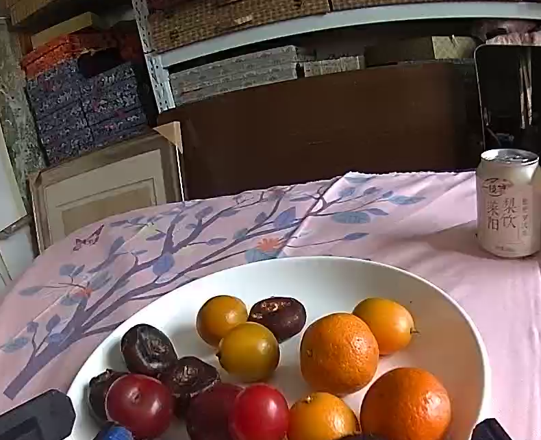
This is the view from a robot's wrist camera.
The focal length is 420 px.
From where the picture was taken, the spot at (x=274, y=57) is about 1193 millimeters away.
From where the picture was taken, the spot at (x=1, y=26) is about 1289 millimeters away.
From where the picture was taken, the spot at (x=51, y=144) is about 1498 millimeters away.
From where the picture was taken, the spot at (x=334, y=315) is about 228 millimeters away.
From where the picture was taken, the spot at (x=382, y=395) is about 175 millimeters away.
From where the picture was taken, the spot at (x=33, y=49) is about 1400 millimeters away.
